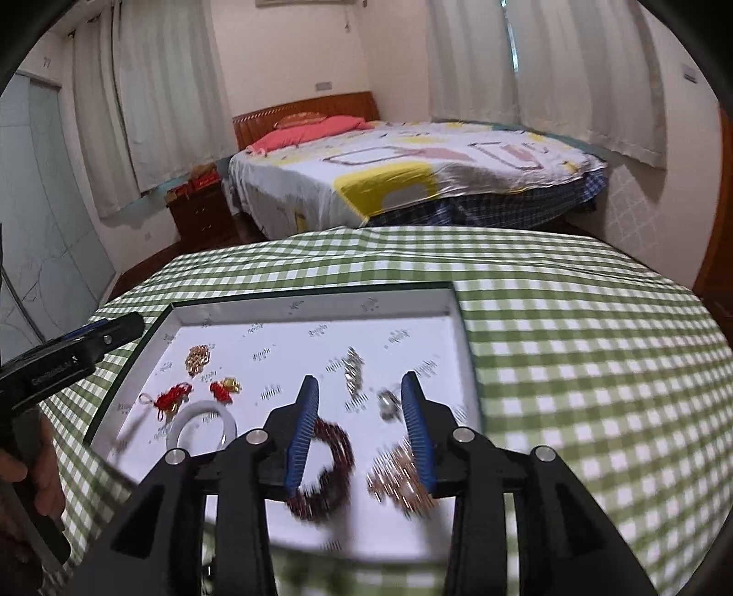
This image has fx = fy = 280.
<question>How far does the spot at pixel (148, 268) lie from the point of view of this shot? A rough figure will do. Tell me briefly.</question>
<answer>190cm.</answer>
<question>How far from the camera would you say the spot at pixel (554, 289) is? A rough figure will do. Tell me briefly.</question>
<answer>That's 26cm.</answer>
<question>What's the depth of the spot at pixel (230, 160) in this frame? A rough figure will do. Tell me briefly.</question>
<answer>It's roughly 191cm from the lens.</answer>
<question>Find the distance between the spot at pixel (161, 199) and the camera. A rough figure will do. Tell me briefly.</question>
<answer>That's 179cm.</answer>
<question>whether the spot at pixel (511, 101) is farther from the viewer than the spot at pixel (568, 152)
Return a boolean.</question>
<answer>true</answer>
